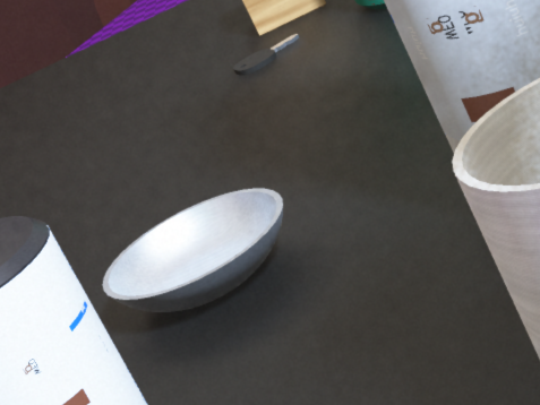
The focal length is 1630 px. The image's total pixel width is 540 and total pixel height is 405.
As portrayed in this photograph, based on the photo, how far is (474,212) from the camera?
470 mm

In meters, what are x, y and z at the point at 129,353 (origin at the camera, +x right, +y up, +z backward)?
(-0.063, -0.068, -0.728)

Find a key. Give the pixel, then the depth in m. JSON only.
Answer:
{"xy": [262, 58], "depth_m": 1.040}

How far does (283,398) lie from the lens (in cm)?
62.5

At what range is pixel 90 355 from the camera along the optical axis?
1.886 ft

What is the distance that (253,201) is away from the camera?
2.542 ft

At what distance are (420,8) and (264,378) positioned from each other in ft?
0.518

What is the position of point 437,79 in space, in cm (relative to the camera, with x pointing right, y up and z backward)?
(6.7, 4.9, -65.3)

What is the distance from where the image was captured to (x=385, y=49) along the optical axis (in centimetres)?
95.4

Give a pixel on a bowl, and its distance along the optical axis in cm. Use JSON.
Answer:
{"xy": [197, 252], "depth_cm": 78.4}

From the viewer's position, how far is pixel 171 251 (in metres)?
0.786

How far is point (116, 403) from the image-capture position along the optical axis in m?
0.582

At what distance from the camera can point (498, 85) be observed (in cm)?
63.6
